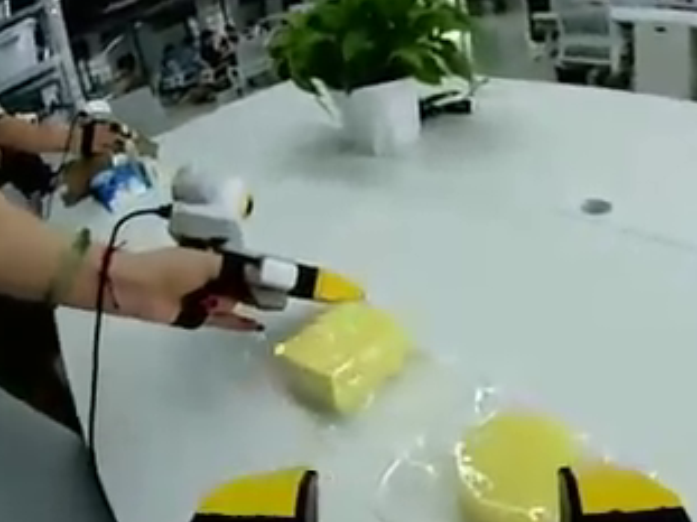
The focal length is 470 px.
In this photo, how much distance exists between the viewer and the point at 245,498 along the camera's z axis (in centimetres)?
9.2

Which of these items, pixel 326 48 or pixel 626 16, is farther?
pixel 626 16

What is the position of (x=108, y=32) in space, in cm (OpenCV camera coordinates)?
(-314.0, -279.1, 490.2)

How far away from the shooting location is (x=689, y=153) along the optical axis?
0.590 m

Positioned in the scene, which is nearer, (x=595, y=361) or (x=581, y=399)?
(x=581, y=399)

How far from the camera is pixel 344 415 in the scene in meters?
0.362

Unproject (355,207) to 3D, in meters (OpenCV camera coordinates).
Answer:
(0.009, -0.078, 0.689)

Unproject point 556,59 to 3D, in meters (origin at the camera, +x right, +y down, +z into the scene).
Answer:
(1.461, -1.495, 2.982)

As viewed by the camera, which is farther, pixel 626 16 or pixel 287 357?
pixel 626 16

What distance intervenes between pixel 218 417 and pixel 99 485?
140mm

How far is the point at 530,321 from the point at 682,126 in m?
0.618

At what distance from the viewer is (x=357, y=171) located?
81.1 cm

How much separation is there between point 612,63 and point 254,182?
2848mm

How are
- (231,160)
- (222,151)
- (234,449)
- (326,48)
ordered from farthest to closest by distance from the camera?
1. (222,151)
2. (231,160)
3. (326,48)
4. (234,449)

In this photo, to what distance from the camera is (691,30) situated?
2.097 meters

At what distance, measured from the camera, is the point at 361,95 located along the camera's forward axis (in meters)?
0.793

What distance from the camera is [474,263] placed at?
19.35 inches

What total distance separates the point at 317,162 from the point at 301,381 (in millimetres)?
606

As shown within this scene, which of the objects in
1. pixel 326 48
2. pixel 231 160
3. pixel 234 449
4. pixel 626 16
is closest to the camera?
pixel 234 449

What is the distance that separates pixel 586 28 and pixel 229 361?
330.8cm

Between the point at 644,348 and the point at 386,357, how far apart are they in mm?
213

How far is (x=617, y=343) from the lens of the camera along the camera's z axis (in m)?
0.339

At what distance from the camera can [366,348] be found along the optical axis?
1.192 feet
